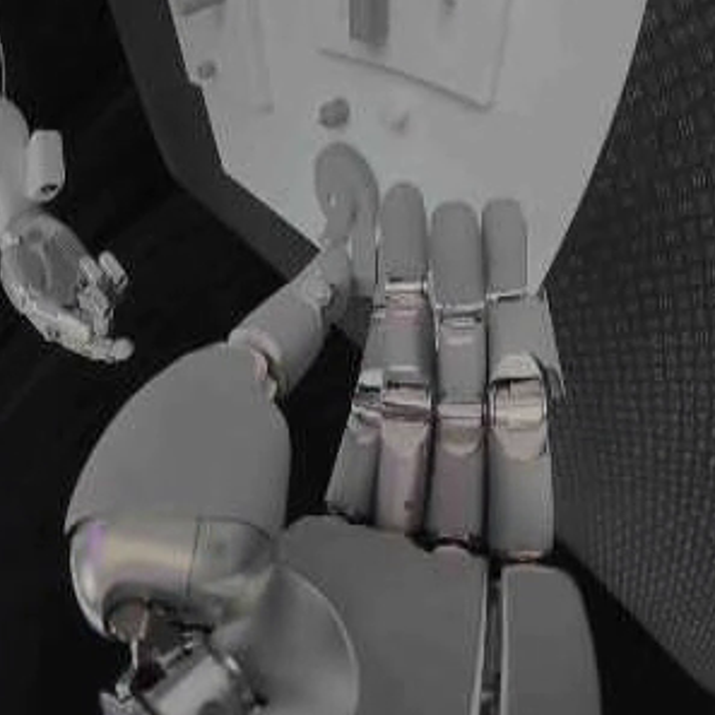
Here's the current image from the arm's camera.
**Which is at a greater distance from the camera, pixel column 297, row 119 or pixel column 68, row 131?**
pixel column 68, row 131

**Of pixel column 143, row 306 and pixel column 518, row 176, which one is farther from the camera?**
pixel column 143, row 306

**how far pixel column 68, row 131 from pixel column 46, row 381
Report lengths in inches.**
27.0

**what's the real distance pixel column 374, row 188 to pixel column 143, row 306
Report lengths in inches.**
39.5

